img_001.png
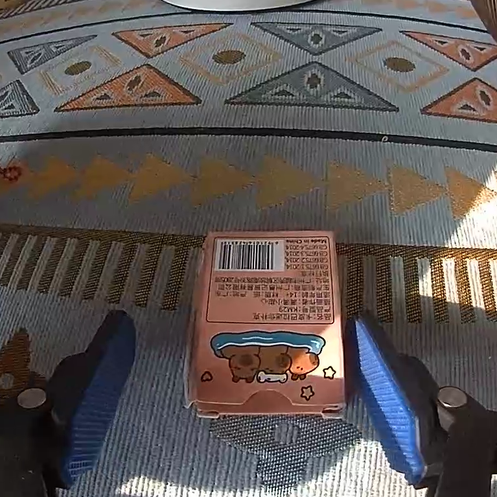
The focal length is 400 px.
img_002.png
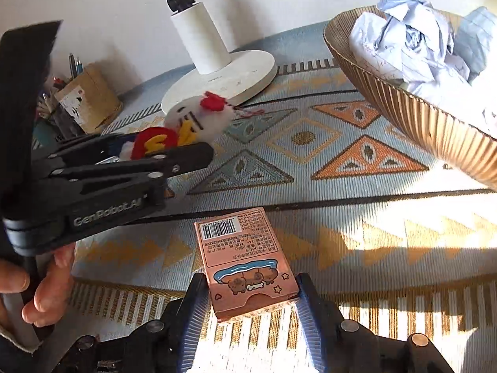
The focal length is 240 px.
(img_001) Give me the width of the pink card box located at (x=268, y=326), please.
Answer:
4.2 cm.
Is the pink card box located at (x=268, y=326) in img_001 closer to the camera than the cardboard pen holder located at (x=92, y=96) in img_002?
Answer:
Yep.
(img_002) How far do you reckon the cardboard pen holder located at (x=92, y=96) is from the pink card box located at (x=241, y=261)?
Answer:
41.7 cm.
